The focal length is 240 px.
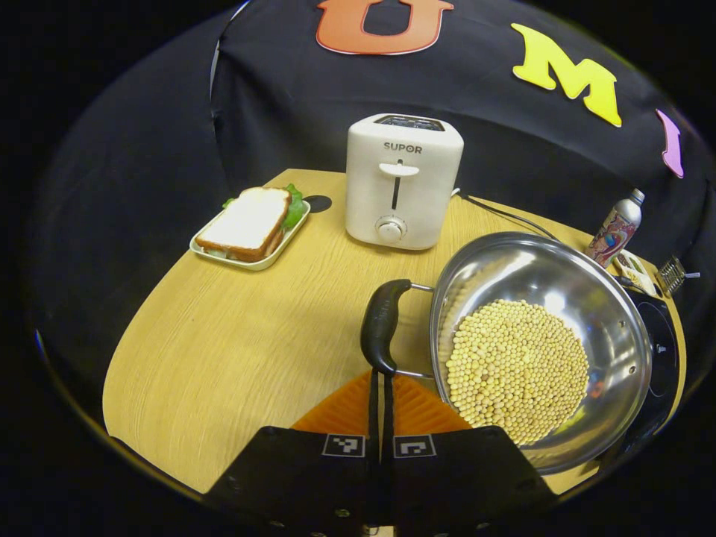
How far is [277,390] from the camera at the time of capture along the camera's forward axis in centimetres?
15.4

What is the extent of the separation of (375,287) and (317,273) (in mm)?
63

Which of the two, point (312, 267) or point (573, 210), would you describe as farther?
point (573, 210)

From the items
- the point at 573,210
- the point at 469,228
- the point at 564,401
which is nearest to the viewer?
the point at 564,401

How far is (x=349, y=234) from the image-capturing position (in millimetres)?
293

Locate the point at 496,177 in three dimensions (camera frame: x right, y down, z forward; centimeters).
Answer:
(30.2, -23.5, 43.3)

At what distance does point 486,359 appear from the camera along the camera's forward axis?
16.6 cm

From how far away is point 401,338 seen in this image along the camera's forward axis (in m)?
0.193

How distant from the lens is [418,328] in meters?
0.200

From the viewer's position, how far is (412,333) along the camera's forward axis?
19.7cm

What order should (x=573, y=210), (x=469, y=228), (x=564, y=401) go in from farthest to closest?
(x=573, y=210) → (x=469, y=228) → (x=564, y=401)

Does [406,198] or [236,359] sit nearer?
[236,359]

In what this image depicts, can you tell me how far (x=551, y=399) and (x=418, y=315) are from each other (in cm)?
16.3

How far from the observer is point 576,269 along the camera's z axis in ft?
0.572

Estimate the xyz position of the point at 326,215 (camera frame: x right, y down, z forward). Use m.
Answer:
(-0.045, -0.082, 0.322)

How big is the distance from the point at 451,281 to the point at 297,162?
506 millimetres

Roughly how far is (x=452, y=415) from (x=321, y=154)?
568 mm

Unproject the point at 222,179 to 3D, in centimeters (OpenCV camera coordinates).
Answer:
(-36.3, -26.2, 51.4)

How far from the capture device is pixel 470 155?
0.416 m

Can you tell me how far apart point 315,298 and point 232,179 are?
54.9cm

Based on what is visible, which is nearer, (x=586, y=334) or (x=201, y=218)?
(x=586, y=334)

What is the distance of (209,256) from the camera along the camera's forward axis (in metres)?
0.239

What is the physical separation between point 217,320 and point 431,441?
0.695 ft
